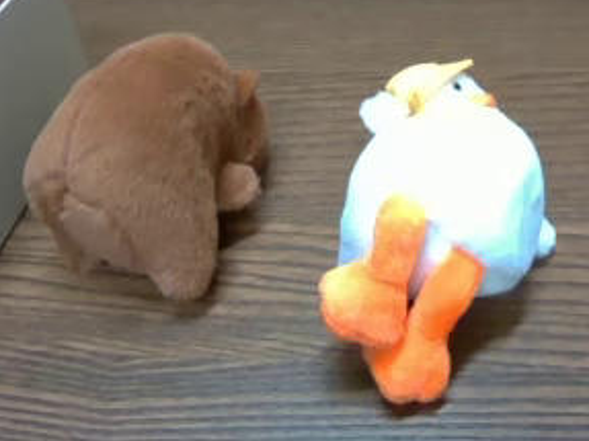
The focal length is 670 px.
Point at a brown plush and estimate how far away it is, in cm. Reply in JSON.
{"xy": [150, 146], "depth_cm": 25.3}
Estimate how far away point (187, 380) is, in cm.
25.8
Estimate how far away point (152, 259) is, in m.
0.261
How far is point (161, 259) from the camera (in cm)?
26.1
